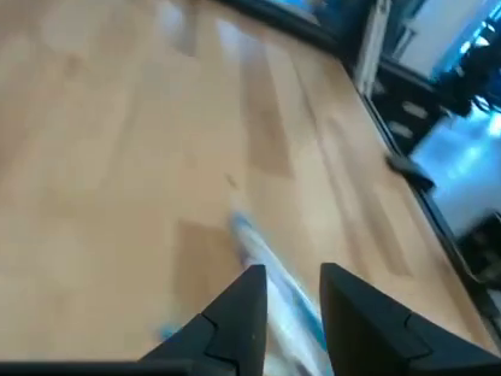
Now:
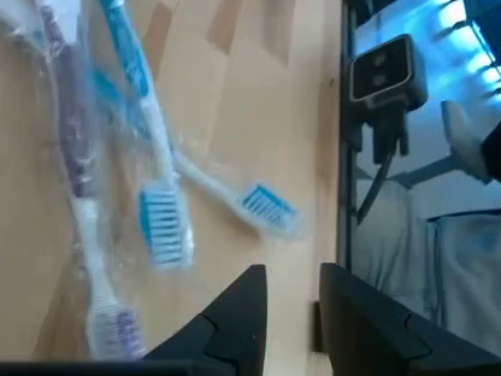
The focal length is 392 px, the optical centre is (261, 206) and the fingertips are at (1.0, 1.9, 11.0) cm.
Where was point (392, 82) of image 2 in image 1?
out of view
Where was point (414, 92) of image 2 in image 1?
out of view
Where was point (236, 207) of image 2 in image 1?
out of view
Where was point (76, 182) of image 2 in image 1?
out of view
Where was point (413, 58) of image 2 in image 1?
out of view
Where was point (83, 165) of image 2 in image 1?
out of view
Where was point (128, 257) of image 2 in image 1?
out of view
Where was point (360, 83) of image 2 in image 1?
[474, 262]
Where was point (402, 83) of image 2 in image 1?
out of view
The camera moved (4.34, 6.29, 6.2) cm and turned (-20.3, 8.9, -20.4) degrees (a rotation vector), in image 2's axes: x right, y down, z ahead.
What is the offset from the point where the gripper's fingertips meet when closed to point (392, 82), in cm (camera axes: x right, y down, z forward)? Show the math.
Match in image 1: out of view, so can't triangulate
Depth by eye ≈ 25.2 cm
Right of the camera = (x - centre x) * depth / focal length = (392 - 261) * 25.2 / 392 = 8.4 cm
Down from the camera = (y - centre y) * depth / focal length = (82 - 206) * 25.2 / 392 = -8.0 cm
Offset = (right, down, depth) - fingertips = (8.4, -8.0, 25.2) - (1.0, 1.9, 11.0) = (7.4, -9.9, 14.2) cm
Would the fingertips close on that exact spot? no
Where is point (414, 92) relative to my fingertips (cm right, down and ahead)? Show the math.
Match in image 1: out of view, so can't triangulate
Depth by eye ≈ 25.0 cm
Right of the camera = (x - centre x) * depth / focal length = (414 - 261) * 25.0 / 392 = 9.8 cm
Down from the camera = (y - centre y) * depth / focal length = (92 - 206) * 25.0 / 392 = -7.3 cm
Offset = (right, down, depth) - fingertips = (9.8, -7.3, 25.0) - (1.0, 1.9, 11.0) = (8.8, -9.2, 14.0) cm
Would the fingertips close on that exact spot? no
